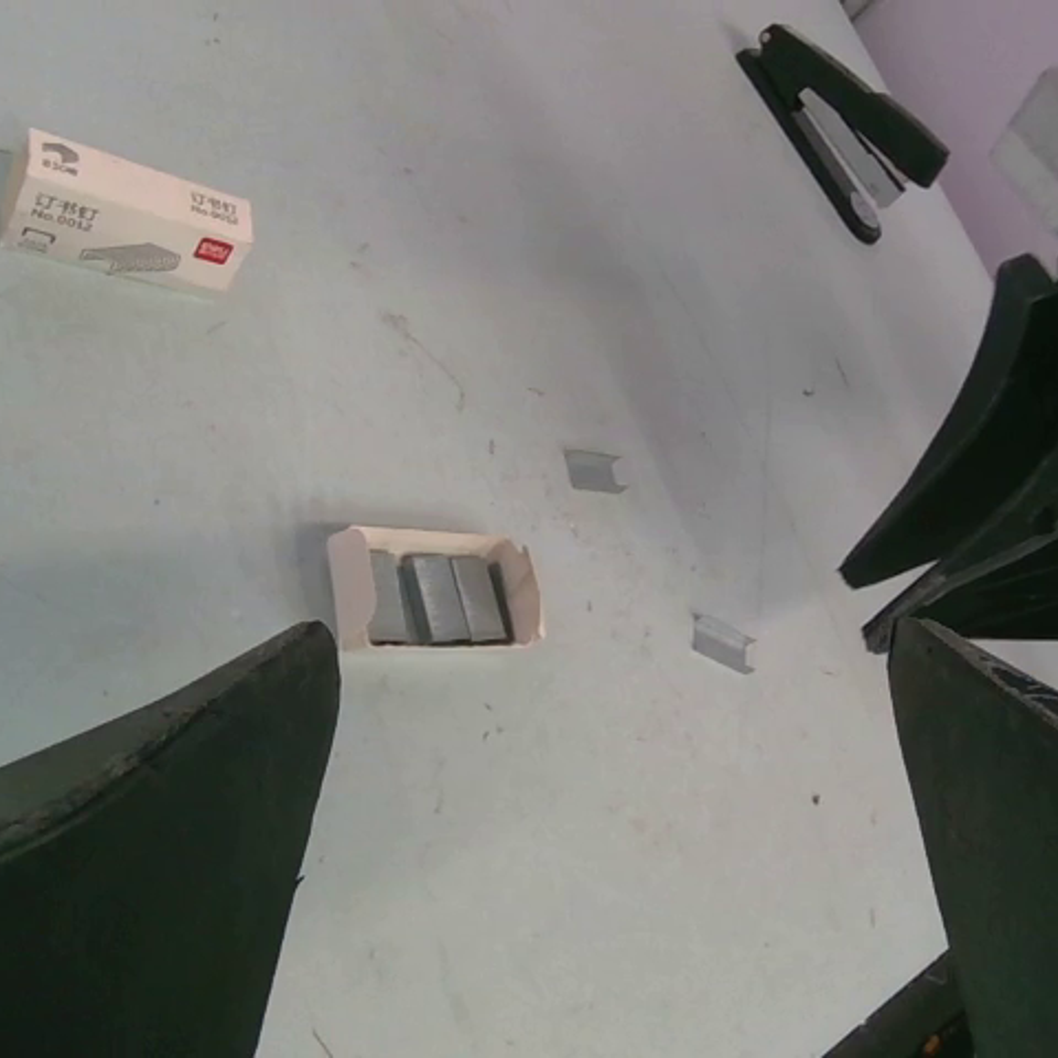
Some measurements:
Verify: width of the white box near [106, 214] > 1 cm? True or false? true
Distance of the white box near [106, 214] from the lens? Answer in a sentence. It's 23.4 cm away.
